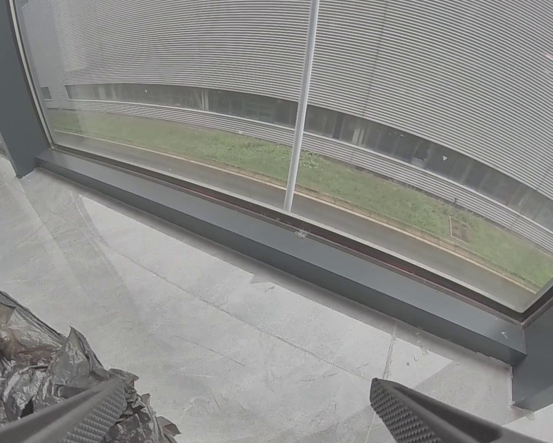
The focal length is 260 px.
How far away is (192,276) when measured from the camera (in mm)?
415

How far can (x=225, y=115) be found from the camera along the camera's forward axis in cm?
42.7

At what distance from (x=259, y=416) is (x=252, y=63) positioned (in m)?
0.490

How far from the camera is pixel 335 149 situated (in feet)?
1.289

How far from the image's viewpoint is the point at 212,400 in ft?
0.909

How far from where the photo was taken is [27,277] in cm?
35.5

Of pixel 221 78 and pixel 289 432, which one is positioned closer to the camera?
pixel 289 432

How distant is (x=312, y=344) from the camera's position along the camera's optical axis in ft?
1.148

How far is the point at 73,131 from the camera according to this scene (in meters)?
0.593

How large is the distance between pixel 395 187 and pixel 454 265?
0.583 feet

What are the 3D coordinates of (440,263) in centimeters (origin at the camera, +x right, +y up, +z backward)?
(28.7, -6.6, -41.4)

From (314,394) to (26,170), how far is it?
98.8 centimetres

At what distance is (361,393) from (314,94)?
1.377 feet

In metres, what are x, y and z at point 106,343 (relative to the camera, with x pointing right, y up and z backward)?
(-0.253, -0.178, -0.307)

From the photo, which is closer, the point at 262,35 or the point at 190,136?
the point at 262,35

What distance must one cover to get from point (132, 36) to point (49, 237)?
1.472ft

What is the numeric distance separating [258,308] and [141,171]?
422mm

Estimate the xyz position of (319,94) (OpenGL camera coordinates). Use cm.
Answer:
(6.4, 18.1, -35.5)

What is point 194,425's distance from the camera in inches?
9.87

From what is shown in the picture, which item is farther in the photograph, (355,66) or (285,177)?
(285,177)

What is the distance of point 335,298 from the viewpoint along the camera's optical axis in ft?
1.347
